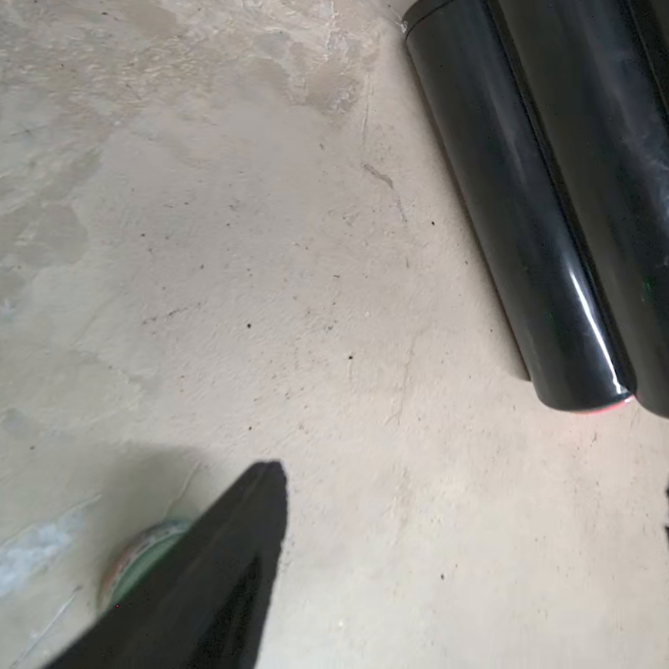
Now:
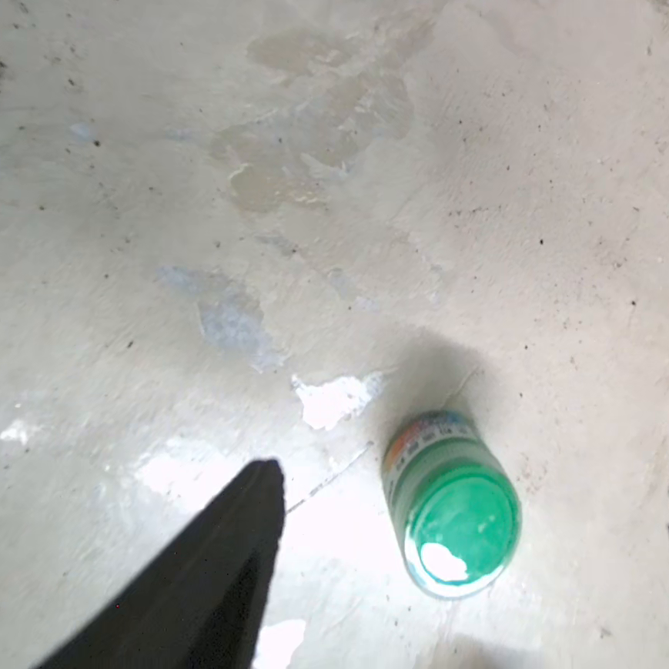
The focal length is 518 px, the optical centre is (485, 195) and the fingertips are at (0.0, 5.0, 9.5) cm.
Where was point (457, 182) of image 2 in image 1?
[148, 291]
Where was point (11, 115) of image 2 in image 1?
out of view
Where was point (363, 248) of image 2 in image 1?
[43, 380]
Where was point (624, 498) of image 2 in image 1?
[379, 540]
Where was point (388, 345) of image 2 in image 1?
[88, 472]
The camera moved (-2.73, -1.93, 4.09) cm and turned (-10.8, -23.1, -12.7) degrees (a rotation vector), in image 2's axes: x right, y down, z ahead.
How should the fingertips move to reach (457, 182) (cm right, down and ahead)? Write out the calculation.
In image 1: (148, 291)
Lens distortion: small
With the camera's turn undone = (148, 291) rotated by (10.8, 23.1, 12.7) degrees = (394, 142)
Shift in x = 394 - 457 = -63 px
Pixels from centre = 394 - 485 = -91 px
Depth = (focal length * move right - pixels from centre * move ahead) / shift = (518 * (-2.73) - (-91) * 4.09) / (-63) = (-1414.14 - (-372.19)) / (-63) = -1041.95 / (-63) = 16.5 cm
Right of the camera = (x - centre x) * depth / focal length = (457 - 485) * 16.5 / 518 = -0.9 cm
Down from the camera = (y - centre y) * depth / focal length = (182 - 195) * 16.5 / 518 = -0.4 cm
Offset = (right, down, depth) - fingertips = (-0.9, -0.4, 16.5) - (0.0, 5.0, 9.5) = (-0.9, -5.4, 7.0) cm
Between the fingers? no
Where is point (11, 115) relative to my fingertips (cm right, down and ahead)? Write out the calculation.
In image 1: out of view, so can't triangulate
Depth by eye ~ 12.6 cm
Right of the camera = (x - centre x) * depth / focal length = (11 - 485) * 12.6 / 518 = -11.5 cm
Down from the camera = (y - centre y) * depth / focal length = (115 - 195) * 12.6 / 518 = -1.9 cm
Offset = (right, down, depth) - fingertips = (-11.5, -1.9, 12.6) - (0.0, 5.0, 9.5) = (-11.5, -6.9, 3.1) cm
Between the fingers? no
